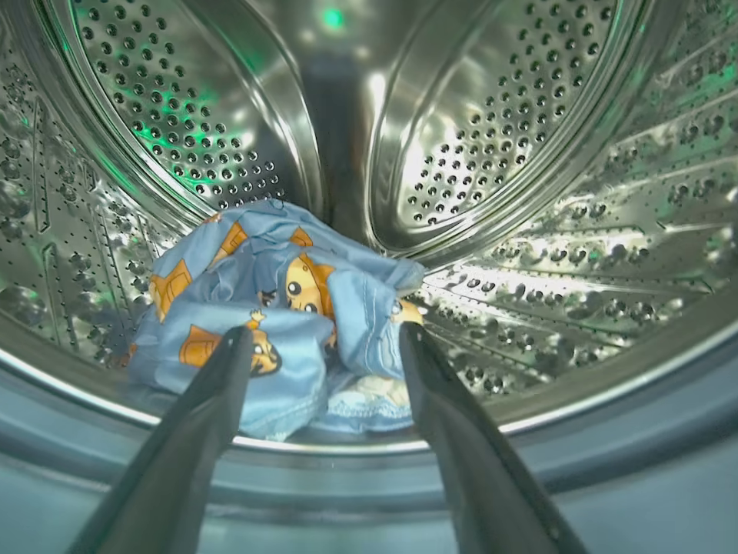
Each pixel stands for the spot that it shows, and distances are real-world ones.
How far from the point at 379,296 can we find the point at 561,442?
0.314 feet

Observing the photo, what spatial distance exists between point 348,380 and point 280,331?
0.129 feet

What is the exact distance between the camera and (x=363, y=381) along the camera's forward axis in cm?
17.9

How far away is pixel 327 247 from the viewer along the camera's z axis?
0.238 meters

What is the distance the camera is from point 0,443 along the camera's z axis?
0.110 m

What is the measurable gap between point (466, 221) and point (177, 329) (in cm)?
30.1

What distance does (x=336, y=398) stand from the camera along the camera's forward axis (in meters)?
0.174

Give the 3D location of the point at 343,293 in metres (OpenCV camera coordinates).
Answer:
(-0.013, 0.008, 0.192)

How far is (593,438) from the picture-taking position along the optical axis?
0.144m

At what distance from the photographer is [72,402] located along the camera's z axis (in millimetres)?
133

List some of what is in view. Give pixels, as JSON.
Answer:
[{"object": "steel drum", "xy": [536, 154]}, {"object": "clothes", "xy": [277, 308]}]

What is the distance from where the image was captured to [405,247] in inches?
16.24

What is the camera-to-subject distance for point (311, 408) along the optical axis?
164 millimetres

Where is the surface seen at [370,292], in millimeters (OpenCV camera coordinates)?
(0, 8, 192)
